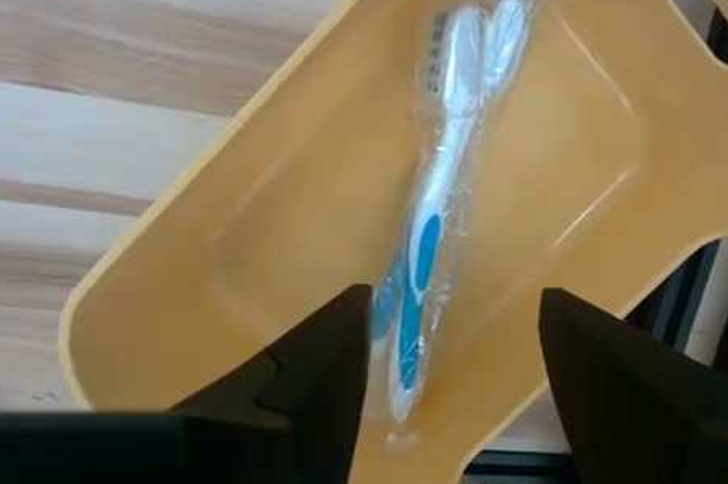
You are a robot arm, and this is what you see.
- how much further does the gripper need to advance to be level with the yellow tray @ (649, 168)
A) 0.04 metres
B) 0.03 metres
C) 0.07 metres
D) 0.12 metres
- D
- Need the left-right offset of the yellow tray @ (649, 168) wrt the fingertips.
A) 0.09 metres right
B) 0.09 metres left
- A
